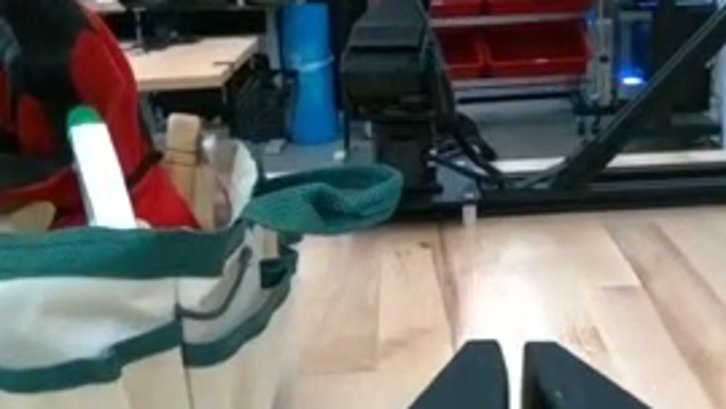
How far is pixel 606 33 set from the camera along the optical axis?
13.988ft

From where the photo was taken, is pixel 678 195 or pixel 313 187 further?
pixel 678 195

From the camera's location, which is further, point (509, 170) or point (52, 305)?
point (509, 170)

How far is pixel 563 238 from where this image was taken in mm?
695

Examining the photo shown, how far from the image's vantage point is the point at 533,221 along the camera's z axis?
0.736 m

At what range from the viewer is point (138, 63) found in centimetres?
231.4

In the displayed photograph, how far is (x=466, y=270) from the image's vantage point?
25.47 inches

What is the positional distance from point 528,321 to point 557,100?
4.387 m

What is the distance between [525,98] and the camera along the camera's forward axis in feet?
15.540

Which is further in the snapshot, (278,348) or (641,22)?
(641,22)

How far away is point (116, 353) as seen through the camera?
310 mm

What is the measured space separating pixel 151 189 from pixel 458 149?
1.408 ft

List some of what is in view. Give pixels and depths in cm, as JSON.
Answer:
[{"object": "bag", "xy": [111, 364], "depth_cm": 30.9}, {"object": "white handle", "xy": [100, 170], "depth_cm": 34.5}]

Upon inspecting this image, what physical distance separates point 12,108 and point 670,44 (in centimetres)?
409.3

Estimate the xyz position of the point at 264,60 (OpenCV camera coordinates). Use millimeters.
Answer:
(-273, -408, 2534)

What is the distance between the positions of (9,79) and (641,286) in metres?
0.419

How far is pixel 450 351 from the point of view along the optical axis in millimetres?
525

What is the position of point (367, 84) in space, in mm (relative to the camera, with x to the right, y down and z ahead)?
(5, -97, 720)
